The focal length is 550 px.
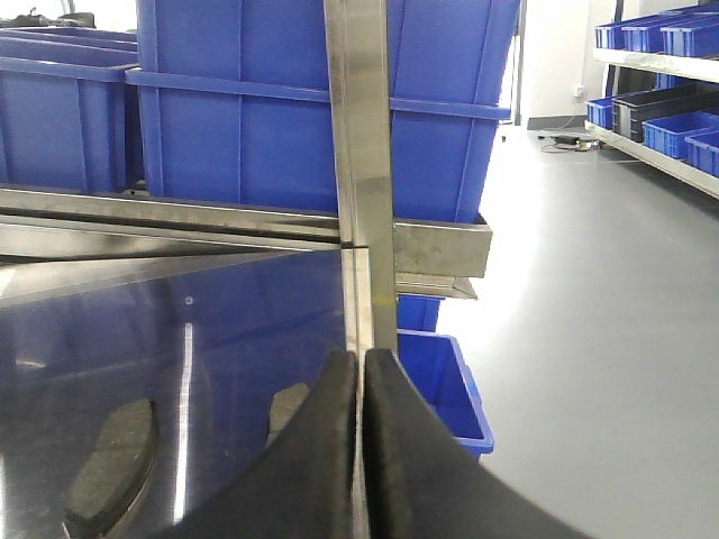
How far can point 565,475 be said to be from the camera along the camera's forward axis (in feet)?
4.861

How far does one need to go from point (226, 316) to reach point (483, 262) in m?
0.369

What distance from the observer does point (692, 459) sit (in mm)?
1512

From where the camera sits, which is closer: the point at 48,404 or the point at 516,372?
the point at 48,404

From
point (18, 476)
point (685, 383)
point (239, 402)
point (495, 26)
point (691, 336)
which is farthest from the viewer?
point (691, 336)

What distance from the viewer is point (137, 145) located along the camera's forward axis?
0.750 meters

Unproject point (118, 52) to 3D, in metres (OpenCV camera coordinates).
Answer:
(-0.364, -0.299, 0.836)

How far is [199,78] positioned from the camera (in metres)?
0.670

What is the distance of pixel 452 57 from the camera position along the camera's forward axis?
684 millimetres

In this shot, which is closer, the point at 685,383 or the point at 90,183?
the point at 90,183

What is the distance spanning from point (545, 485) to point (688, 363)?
81.4cm

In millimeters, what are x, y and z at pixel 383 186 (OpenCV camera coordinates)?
(24, -75, 640)

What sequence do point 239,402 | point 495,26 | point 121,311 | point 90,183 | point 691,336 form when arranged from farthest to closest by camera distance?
point 691,336 → point 90,183 → point 495,26 → point 121,311 → point 239,402

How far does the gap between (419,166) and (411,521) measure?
0.693 meters

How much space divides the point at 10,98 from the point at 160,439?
54.6 cm

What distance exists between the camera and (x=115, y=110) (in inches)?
27.59

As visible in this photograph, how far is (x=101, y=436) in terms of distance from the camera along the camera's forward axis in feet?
1.156

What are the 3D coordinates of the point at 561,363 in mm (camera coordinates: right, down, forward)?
(686, 384, 1939)

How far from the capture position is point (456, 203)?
2.490ft

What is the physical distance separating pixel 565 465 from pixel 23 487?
1.466 metres

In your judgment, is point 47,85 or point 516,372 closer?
point 47,85

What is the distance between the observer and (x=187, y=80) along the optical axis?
670mm

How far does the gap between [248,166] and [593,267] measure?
2.240 m
